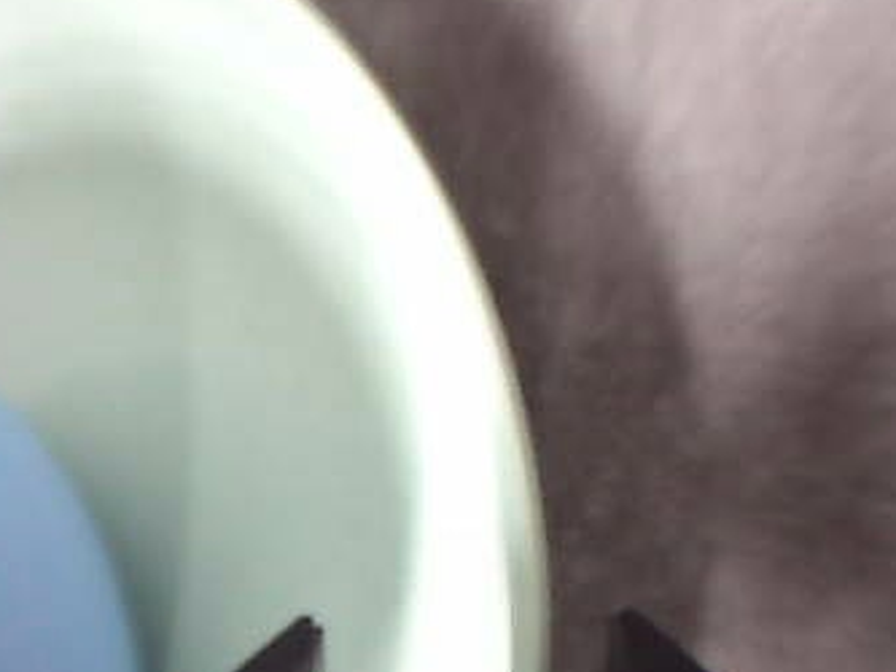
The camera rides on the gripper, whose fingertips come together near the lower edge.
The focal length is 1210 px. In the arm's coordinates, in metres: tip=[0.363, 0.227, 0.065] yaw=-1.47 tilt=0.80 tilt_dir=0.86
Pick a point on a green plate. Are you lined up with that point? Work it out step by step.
Green plate: pixel (47, 124)
Spot straight below the gripper: (544, 649)
Error right in the image ≈ -0.098 m
Error up in the image ≈ 0.082 m
Image right, in the arm's axes = (cos(yaw), sin(yaw)) = (cos(-1.47), sin(-1.47)) = (0.101, -0.995)
Image up, in the arm's axes = (-sin(yaw), cos(yaw)) = (0.995, 0.101)
Move = error right × image right + error up × image up = -0.098 × (0.101, -0.995) + 0.082 × (0.995, 0.101) = (0.072, 0.106) m
Target = tip + move = (0.363, 0.227) + (0.072, 0.106) = (0.435, 0.333) m
Length of the move = √(0.072² + 0.106²) = 0.128 m
Lined up (within 0.02 m)? 0.128 ≥ 0.02, so no
